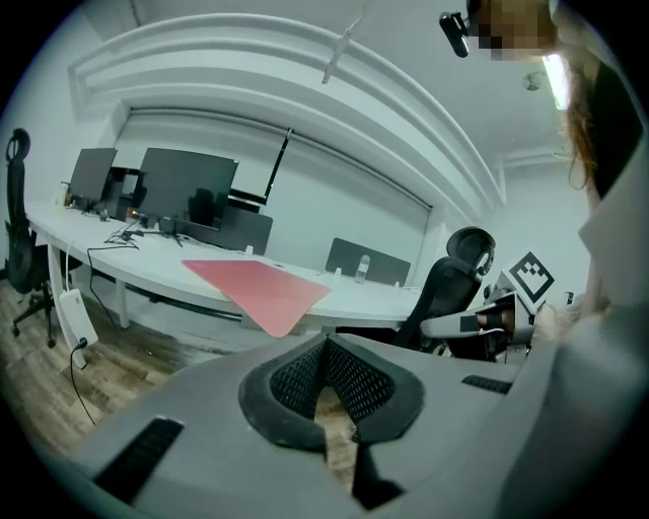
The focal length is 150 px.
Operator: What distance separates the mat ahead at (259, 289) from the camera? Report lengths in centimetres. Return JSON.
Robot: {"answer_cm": 42}
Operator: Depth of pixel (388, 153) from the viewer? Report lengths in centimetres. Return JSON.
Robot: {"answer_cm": 114}
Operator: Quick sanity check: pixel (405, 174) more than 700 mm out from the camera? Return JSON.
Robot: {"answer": true}
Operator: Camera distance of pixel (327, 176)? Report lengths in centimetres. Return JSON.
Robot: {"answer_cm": 121}
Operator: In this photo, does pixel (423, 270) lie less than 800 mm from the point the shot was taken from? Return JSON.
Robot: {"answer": false}
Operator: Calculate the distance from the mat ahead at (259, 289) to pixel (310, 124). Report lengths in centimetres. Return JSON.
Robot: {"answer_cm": 123}
